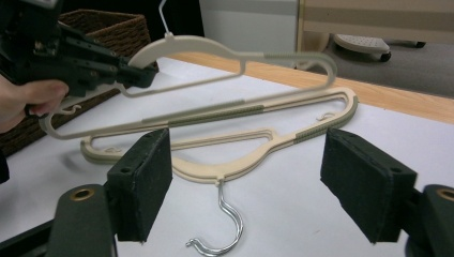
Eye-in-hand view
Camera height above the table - 22.1cm
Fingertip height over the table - 14.2cm
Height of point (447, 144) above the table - 0.0cm
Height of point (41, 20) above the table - 18.3cm
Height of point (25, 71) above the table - 15.1cm
